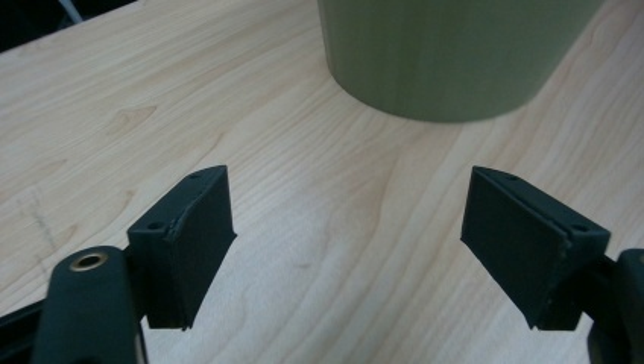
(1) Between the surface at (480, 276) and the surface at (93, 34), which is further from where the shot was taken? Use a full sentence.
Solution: Of the surface at (93, 34) and the surface at (480, 276), the one farther from the camera is the surface at (93, 34).
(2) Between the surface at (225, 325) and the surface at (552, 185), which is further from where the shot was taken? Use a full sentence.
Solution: Of the surface at (552, 185) and the surface at (225, 325), the one farther from the camera is the surface at (552, 185).
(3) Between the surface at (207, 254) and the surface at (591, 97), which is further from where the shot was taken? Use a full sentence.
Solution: Of the surface at (591, 97) and the surface at (207, 254), the one farther from the camera is the surface at (591, 97).
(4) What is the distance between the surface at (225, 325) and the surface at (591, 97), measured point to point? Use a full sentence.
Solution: distance from the surface at (225, 325) to the surface at (591, 97) is roughly 262 millimetres
